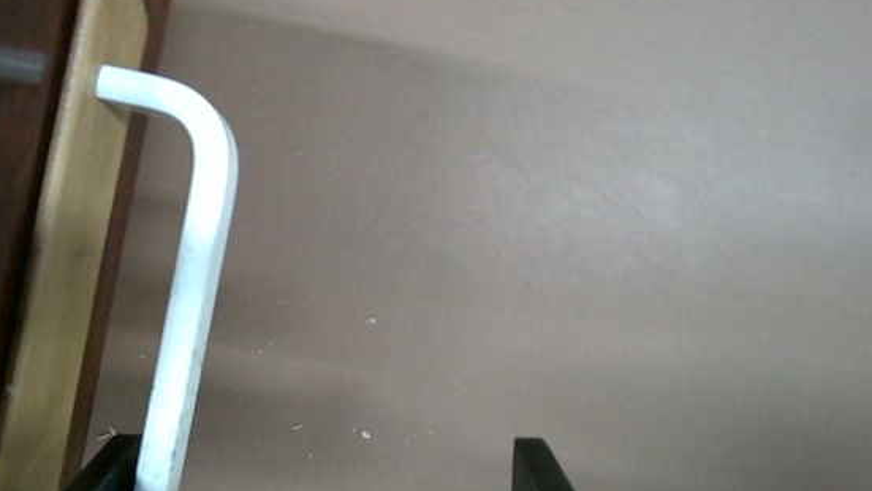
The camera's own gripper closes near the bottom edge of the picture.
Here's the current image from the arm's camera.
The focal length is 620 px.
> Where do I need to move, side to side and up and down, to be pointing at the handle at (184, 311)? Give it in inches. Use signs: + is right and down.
-1.1, -2.0
